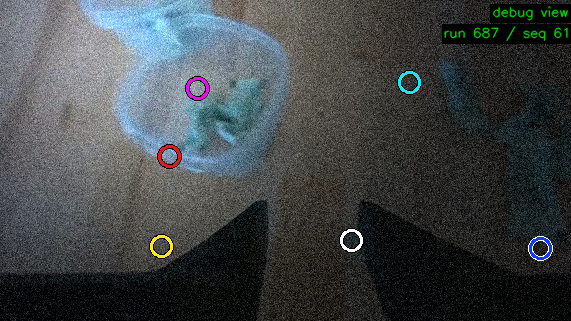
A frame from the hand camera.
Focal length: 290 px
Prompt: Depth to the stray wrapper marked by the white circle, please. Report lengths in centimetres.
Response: 17.9 cm

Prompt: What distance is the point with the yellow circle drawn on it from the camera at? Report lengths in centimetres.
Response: 18.4 cm

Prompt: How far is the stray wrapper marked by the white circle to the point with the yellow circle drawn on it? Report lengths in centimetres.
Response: 12.1 cm

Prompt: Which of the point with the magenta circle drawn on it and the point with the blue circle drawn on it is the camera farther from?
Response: the point with the magenta circle drawn on it

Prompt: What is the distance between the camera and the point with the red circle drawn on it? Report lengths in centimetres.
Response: 20.2 cm

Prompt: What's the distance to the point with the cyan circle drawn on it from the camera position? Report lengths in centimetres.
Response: 21.1 cm

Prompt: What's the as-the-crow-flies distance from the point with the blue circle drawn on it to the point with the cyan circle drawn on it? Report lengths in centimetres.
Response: 13.3 cm

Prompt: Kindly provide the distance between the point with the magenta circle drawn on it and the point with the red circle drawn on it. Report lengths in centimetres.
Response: 5.6 cm

